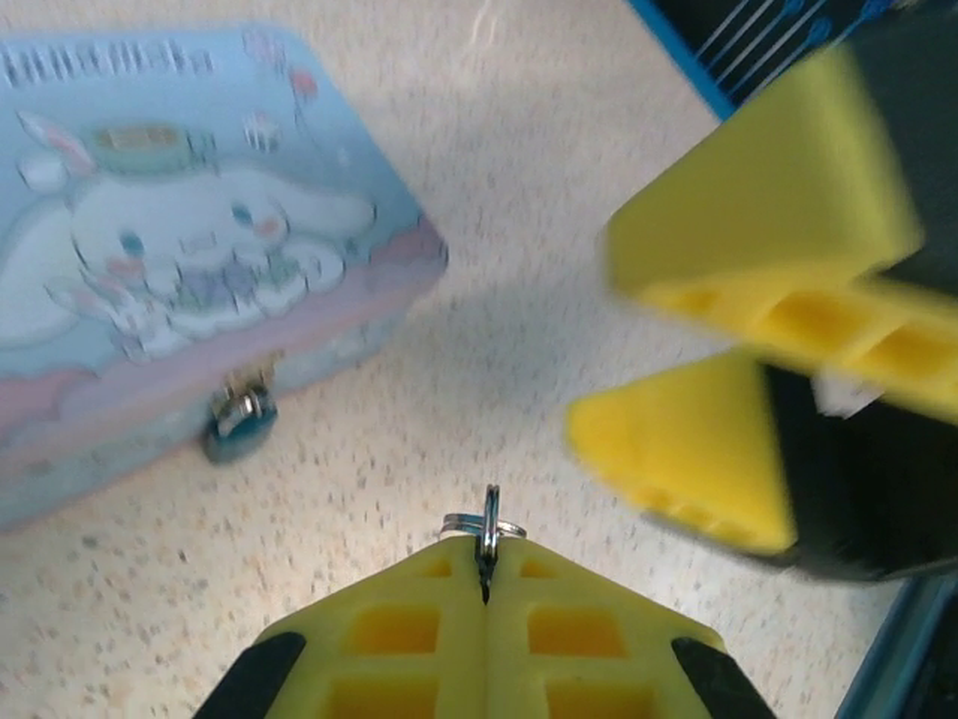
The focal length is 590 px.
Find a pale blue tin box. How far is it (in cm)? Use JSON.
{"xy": [211, 232], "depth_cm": 18.3}
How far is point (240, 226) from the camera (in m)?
0.189
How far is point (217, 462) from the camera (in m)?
0.221
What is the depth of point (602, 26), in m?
0.535
